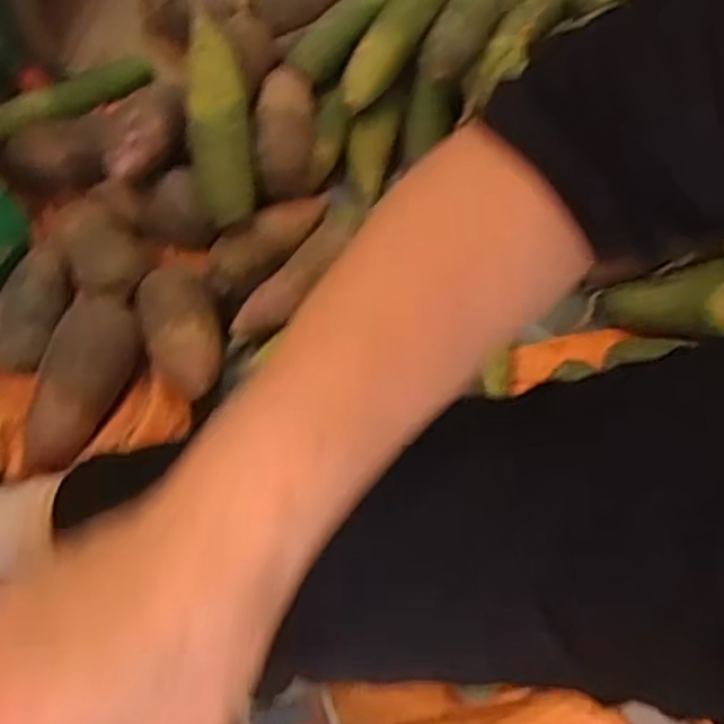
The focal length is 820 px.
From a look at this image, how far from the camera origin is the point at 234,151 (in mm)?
786

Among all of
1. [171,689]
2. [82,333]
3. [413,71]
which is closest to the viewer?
[171,689]

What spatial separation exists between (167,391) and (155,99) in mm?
309

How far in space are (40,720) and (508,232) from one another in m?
0.198

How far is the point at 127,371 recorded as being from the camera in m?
0.751

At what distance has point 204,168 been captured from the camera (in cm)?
79.6

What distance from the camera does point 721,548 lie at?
0.406 meters

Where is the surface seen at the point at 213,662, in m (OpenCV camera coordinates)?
(-0.042, 0.083, 0.236)

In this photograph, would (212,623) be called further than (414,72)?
No

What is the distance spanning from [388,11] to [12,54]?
0.456m

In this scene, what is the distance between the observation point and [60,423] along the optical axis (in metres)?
0.733

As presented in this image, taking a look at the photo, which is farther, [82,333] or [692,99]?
[82,333]

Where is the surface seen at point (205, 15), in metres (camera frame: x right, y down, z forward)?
(-0.170, -0.376, 0.852)

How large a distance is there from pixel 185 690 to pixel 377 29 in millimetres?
780

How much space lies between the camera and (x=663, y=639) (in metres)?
0.412

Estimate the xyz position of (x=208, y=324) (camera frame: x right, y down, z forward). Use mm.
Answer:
(-146, -37, 765)

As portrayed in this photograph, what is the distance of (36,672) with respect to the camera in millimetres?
224

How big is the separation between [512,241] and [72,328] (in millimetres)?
569

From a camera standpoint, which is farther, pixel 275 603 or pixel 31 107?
pixel 31 107

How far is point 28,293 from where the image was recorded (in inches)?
30.14

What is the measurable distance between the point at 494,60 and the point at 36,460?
2.110 ft

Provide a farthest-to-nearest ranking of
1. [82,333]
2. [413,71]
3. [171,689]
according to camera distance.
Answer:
[413,71]
[82,333]
[171,689]

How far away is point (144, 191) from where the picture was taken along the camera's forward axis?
828mm
